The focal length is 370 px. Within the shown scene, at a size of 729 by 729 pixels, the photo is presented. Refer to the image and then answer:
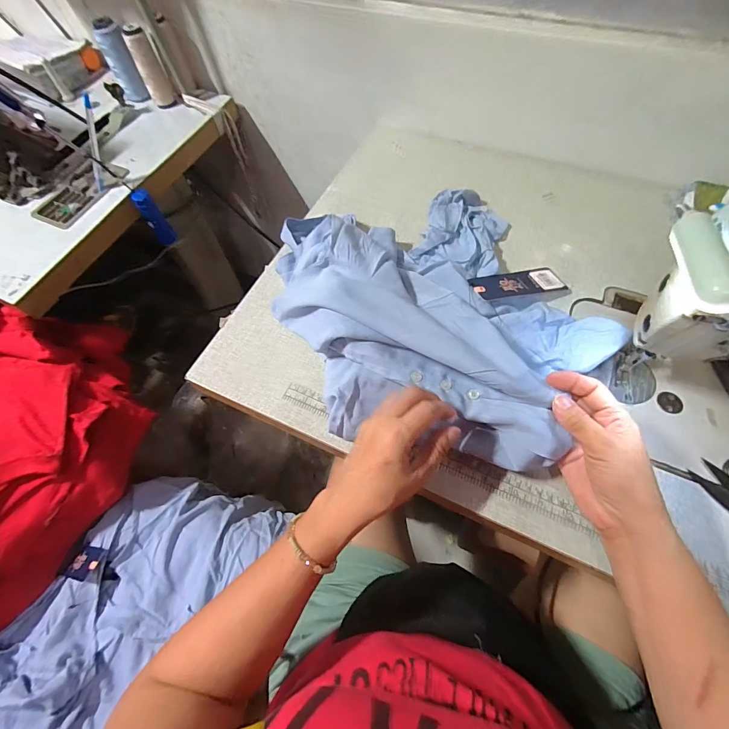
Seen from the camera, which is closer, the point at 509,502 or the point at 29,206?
the point at 509,502

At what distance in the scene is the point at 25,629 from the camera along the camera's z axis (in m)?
0.544

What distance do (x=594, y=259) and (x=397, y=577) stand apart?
478 mm

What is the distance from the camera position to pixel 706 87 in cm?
43.8

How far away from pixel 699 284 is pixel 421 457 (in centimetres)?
21.5

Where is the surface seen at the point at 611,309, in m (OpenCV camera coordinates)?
(0.295, -0.066, 0.445)

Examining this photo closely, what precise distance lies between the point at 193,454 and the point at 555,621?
0.932 m

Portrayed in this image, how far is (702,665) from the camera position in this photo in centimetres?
24.2

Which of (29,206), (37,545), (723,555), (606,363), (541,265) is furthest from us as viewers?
(29,206)

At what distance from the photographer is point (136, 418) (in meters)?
0.623

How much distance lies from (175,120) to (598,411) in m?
0.860

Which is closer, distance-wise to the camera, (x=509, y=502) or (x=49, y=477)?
(x=509, y=502)

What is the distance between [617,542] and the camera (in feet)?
0.918

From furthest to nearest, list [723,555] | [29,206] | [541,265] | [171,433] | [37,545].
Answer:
[171,433]
[29,206]
[37,545]
[541,265]
[723,555]

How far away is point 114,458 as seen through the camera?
58.8 centimetres

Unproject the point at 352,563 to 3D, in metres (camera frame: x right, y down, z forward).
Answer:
(-0.016, 0.271, 0.504)

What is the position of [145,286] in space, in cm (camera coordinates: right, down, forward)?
(-75.5, -26.7, 127.8)

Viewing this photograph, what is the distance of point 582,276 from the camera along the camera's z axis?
1.554 feet

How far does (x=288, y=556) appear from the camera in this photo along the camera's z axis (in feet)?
0.989

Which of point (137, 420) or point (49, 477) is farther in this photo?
point (137, 420)

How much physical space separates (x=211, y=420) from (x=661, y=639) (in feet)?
3.223

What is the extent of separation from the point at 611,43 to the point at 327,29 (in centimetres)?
39.7

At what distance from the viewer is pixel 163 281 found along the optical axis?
132.4 centimetres
